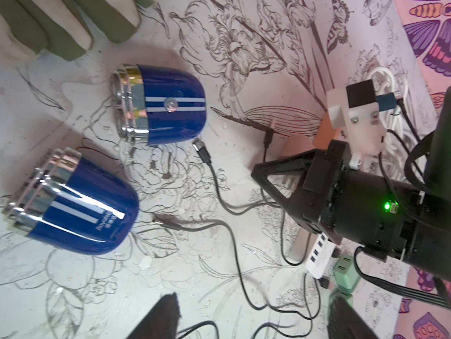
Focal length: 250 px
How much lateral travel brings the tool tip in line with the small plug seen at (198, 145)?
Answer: left: 2.2 inches
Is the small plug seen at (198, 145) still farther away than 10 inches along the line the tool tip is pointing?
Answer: no
